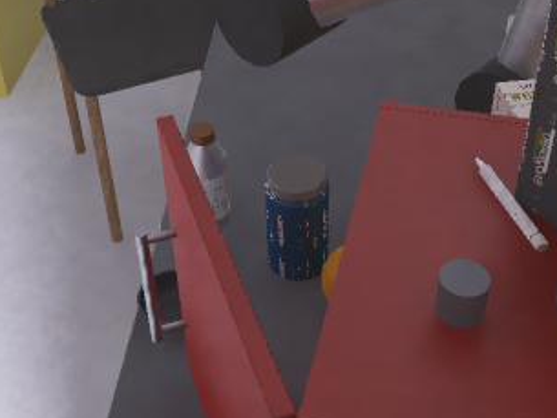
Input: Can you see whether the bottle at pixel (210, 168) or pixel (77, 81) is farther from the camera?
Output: Pixel (77, 81) is further.
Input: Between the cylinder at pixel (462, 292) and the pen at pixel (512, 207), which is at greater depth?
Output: My answer is the pen.
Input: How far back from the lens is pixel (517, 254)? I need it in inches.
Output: Somewhere near 23.0 inches.
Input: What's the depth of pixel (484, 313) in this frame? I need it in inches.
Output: Roughly 21.3 inches from the viewpoint.
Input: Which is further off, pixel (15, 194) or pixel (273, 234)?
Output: My answer is pixel (15, 194).
